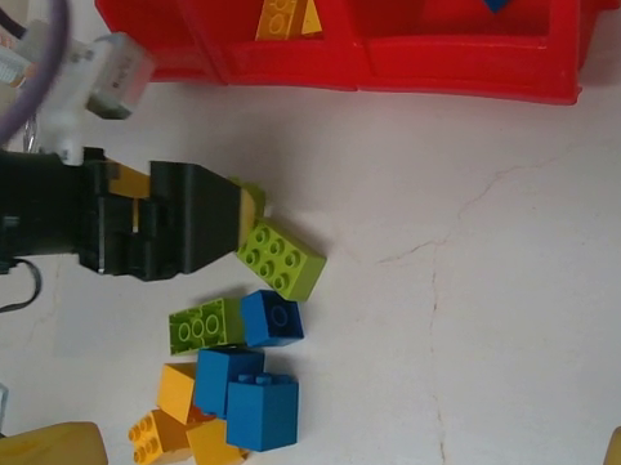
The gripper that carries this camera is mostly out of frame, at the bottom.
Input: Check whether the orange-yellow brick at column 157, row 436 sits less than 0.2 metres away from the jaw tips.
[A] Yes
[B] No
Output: [B] No
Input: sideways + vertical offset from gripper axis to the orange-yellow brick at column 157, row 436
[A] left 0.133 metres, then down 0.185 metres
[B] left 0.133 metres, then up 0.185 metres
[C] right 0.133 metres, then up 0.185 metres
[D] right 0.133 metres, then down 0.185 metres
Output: [A] left 0.133 metres, then down 0.185 metres
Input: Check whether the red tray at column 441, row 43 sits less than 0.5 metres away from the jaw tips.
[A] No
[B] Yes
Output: [B] Yes
